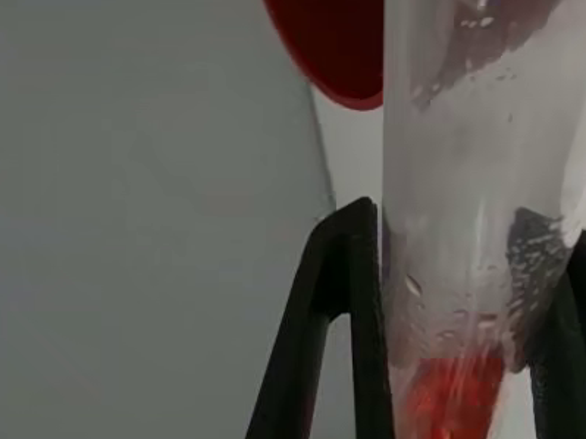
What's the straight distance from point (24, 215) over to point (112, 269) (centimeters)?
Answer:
Estimated: 5.4 cm.
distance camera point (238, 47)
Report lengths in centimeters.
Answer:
About 48.5 cm.
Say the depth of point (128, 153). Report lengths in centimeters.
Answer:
The depth is 47.2 cm.
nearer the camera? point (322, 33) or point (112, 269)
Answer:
Point (322, 33) is in front.
